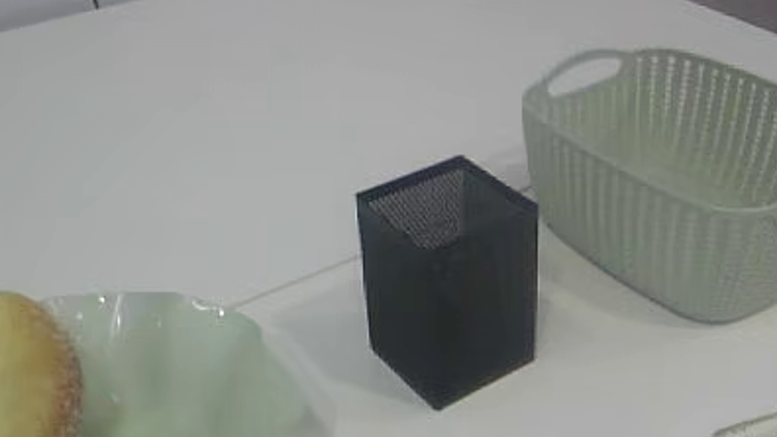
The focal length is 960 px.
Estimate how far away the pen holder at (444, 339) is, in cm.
53.7
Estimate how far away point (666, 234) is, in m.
0.556
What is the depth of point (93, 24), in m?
1.019
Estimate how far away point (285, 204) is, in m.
0.716
